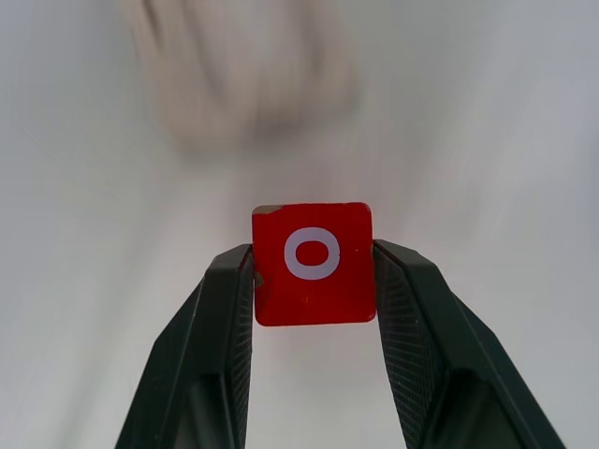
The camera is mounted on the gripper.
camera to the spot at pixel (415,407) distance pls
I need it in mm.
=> approx. 67 mm
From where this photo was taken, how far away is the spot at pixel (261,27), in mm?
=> approx. 125 mm
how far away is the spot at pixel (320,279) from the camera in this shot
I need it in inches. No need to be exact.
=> approx. 4 in
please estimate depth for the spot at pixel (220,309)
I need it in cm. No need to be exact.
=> approx. 7 cm
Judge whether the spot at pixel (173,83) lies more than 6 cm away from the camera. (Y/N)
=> Y
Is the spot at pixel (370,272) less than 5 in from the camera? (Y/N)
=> Y
